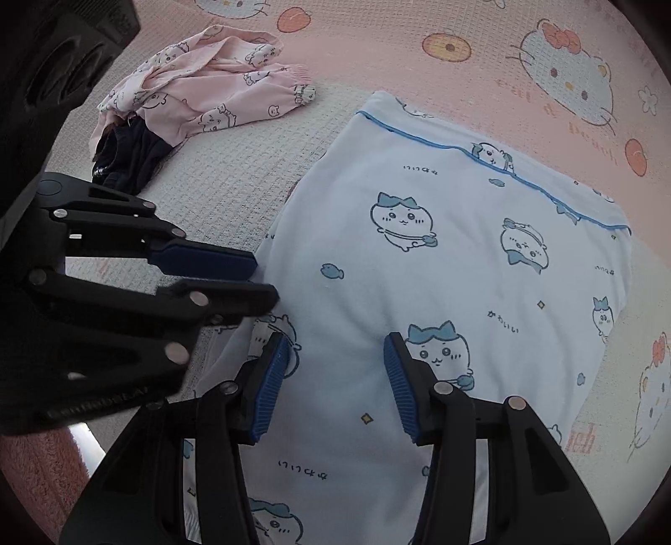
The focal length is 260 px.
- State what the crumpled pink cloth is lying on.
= The Hello Kitty sheet
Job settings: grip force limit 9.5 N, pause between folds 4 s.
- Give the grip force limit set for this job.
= 9.5 N
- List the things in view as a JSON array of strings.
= ["white cloth with cartoon print and blue trim", "crumpled pink cloth with cartoon print", "dark cloth", "pink and cream Hello Kitty sheet", "black gripper fingers with blue pads"]
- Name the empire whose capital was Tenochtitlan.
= The Aztec Empire
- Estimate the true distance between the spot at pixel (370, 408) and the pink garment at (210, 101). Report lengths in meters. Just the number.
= 0.283
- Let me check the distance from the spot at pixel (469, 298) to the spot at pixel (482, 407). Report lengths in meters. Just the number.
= 0.072
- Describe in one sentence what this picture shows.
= Black gripper fingers with blue pads are positioned over fabric printed with cartoon characters, laid on a patterned surface with more crumpled cloth nearby.
